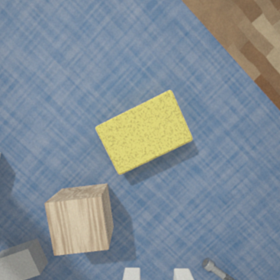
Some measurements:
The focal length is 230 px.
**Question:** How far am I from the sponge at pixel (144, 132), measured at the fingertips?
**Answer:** About 178 mm from the sponge at pixel (144, 132).

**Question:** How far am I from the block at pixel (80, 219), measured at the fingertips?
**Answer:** About 154 mm from the block at pixel (80, 219).

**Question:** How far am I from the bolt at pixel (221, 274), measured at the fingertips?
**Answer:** About 243 mm from the bolt at pixel (221, 274).

